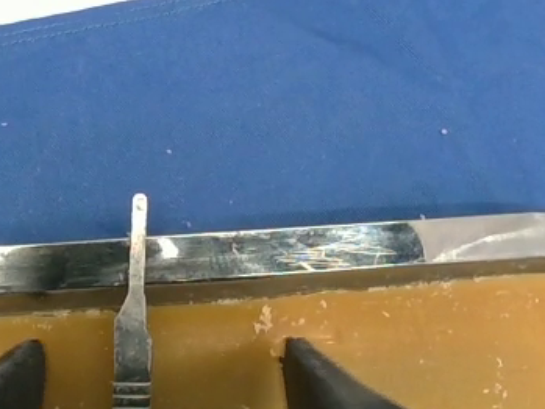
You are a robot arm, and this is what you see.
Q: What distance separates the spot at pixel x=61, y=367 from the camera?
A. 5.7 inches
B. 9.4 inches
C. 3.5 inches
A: A. 5.7 inches
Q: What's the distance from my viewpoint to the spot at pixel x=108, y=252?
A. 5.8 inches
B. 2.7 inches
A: A. 5.8 inches
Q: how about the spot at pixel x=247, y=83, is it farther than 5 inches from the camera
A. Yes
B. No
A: A. Yes
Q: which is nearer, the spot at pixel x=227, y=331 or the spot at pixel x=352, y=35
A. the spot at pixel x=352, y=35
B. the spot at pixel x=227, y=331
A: B. the spot at pixel x=227, y=331
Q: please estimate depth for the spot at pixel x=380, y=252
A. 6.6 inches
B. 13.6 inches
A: A. 6.6 inches
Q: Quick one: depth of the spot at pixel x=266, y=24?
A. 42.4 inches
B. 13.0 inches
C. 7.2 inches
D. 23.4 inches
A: C. 7.2 inches
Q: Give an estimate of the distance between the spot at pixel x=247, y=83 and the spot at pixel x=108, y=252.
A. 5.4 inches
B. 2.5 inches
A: B. 2.5 inches
